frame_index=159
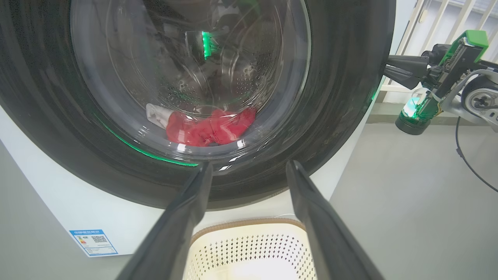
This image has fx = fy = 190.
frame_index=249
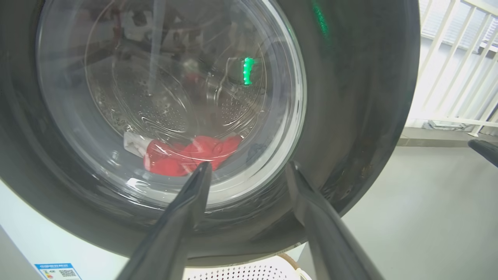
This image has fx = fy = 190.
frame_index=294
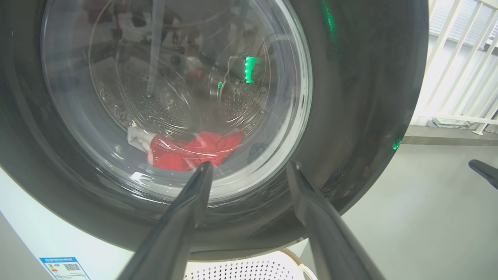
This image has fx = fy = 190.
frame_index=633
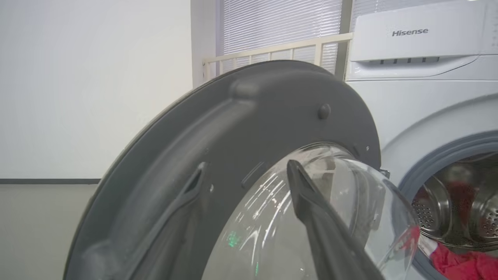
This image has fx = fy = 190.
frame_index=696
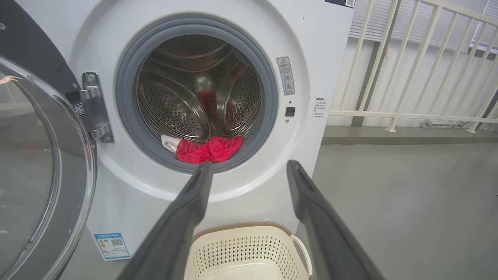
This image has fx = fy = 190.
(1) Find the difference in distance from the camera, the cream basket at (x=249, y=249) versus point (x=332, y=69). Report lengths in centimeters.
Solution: around 13.4 cm
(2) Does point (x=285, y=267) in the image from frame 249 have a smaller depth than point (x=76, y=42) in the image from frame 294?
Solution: no
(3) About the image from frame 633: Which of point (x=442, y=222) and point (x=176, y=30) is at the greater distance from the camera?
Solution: point (x=176, y=30)
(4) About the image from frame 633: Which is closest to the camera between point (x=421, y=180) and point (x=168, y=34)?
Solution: point (x=421, y=180)
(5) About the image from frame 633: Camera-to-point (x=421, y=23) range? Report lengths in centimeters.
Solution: around 29.3 cm
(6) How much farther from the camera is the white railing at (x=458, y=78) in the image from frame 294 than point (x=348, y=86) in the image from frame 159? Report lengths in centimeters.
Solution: 109.1 cm
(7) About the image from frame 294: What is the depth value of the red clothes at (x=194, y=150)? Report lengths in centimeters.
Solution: around 33.5 cm
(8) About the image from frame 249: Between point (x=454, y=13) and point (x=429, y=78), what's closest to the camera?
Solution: point (x=454, y=13)
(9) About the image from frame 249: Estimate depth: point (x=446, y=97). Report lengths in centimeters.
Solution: around 143.1 cm
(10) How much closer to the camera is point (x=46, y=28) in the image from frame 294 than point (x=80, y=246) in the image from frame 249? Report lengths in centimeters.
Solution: 12.3 cm
